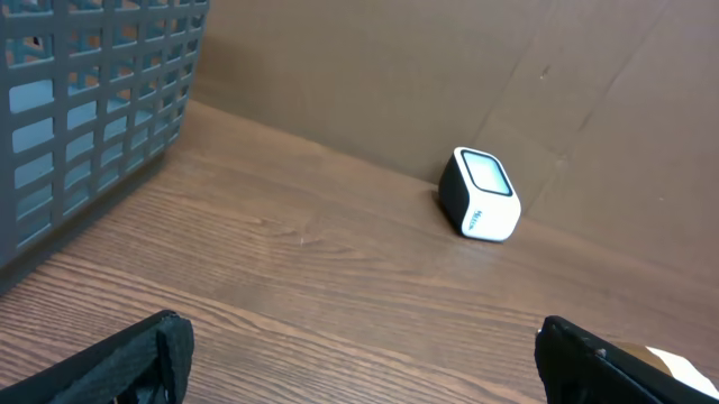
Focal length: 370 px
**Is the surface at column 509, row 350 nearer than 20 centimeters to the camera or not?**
No

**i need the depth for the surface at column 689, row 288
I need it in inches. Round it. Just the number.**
24

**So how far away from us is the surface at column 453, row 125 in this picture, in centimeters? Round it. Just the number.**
59

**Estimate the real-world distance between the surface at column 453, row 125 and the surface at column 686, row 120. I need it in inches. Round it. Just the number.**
14

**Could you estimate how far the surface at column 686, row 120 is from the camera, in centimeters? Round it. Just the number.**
55

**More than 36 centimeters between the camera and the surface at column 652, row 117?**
Yes

